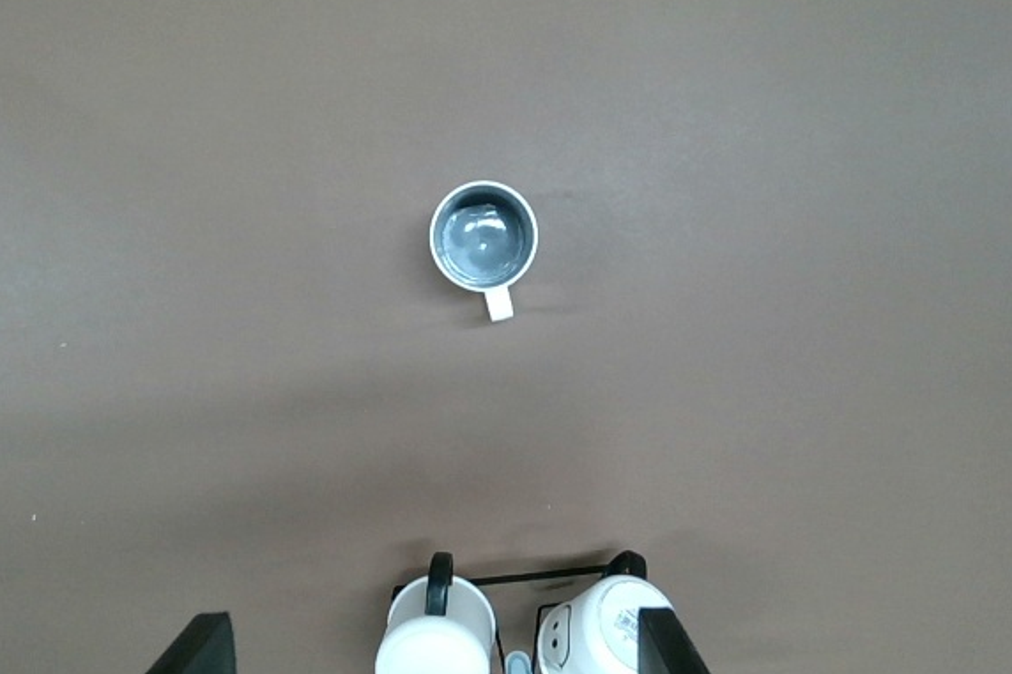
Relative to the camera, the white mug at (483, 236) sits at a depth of 587 mm.
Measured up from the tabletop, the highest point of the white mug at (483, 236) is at 62 mm.
